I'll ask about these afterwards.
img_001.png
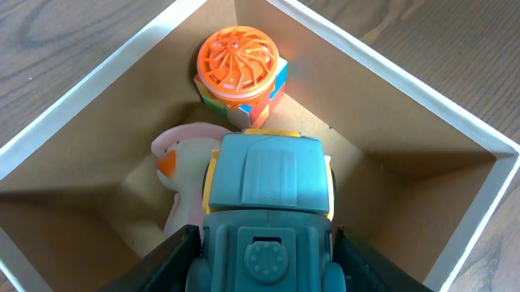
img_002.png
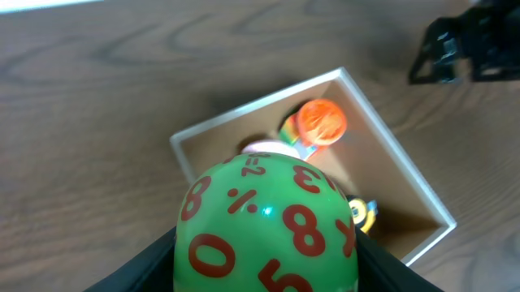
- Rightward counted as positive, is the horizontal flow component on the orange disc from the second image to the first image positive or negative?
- Negative.
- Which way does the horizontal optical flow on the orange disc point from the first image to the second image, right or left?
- Right.
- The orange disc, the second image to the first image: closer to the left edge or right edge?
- Left edge.
